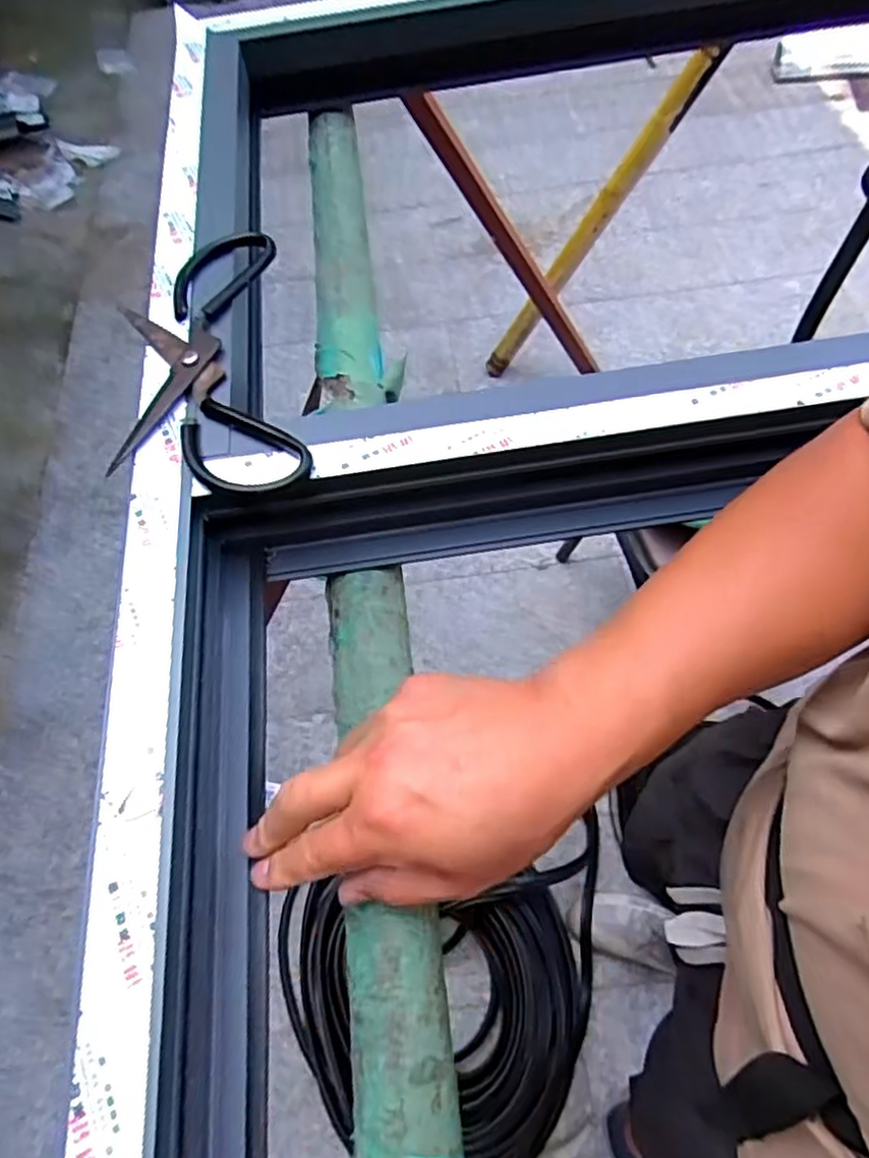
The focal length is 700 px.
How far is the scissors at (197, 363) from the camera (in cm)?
46.7
